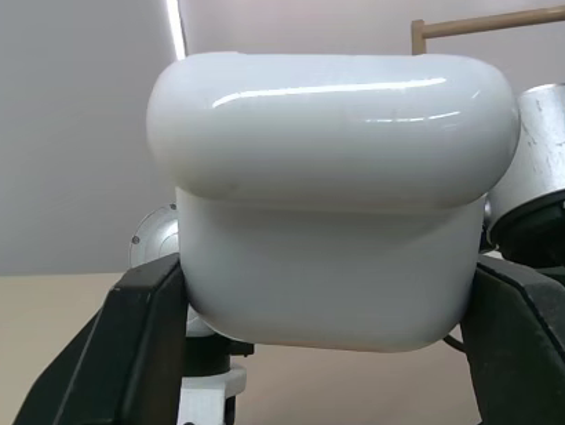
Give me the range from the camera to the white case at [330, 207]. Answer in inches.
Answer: 3.1 in.
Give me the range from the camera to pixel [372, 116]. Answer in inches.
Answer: 2.8 in.
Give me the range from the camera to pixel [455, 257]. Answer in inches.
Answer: 3.3 in.
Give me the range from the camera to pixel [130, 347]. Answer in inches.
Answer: 2.6 in.
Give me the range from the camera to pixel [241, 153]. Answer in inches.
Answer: 2.9 in.
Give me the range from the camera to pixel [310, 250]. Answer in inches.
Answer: 3.4 in.
